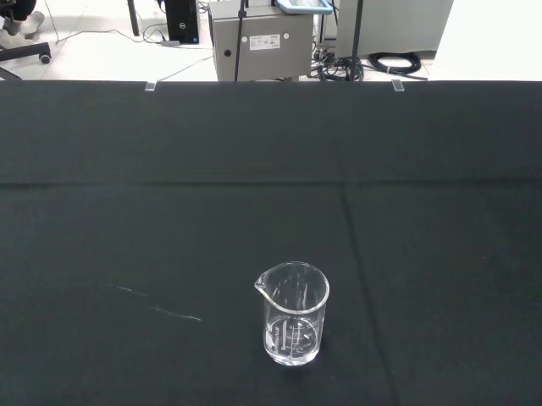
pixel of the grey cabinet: [263, 38]
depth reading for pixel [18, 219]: 29 inches
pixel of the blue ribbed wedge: Blue ribbed wedge not found
